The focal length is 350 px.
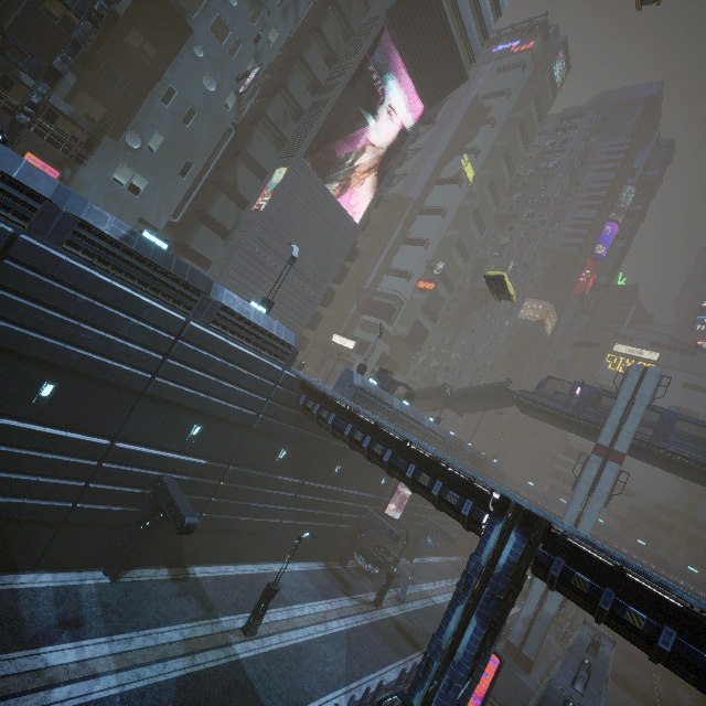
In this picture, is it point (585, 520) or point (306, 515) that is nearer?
point (306, 515)

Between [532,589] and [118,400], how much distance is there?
1332 inches

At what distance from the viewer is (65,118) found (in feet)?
68.1

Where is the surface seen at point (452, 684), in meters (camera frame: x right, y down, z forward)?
(3.21, 10.67, 11.37)

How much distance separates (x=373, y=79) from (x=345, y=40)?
2062 centimetres

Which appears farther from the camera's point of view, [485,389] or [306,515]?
[485,389]

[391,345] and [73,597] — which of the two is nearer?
[73,597]

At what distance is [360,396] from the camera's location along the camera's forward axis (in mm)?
26062

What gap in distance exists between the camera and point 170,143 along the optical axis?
23.8 meters

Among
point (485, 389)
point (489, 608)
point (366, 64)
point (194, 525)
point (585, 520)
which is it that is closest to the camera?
point (489, 608)

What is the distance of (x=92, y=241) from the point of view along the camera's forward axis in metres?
13.0

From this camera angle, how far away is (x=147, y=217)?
24078 millimetres

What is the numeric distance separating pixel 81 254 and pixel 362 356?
4268 cm

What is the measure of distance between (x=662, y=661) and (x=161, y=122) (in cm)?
3397

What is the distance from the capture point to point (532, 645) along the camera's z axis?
28031 mm

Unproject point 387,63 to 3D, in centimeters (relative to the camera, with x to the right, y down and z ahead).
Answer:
(479, -3994, 4869)

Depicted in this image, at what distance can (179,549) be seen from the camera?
19.0 meters

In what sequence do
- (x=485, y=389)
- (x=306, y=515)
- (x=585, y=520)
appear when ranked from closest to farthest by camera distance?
(x=306, y=515), (x=585, y=520), (x=485, y=389)

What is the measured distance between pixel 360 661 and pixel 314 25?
4601 cm

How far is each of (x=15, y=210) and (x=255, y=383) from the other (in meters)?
11.2

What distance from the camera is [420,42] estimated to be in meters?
32.0

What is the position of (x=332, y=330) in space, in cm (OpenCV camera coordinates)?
(-348, -385, 6016)

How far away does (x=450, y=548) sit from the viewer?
47.0 meters
